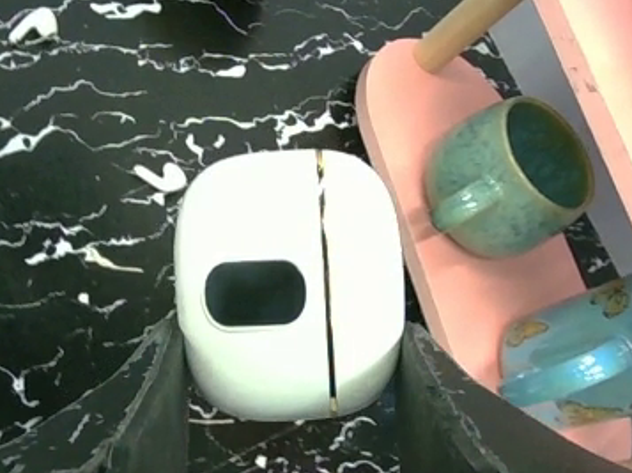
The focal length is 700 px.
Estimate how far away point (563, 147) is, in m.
0.51
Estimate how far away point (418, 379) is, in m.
0.11
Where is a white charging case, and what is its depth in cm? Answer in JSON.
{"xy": [280, 229], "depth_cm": 12.9}
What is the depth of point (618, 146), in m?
0.37
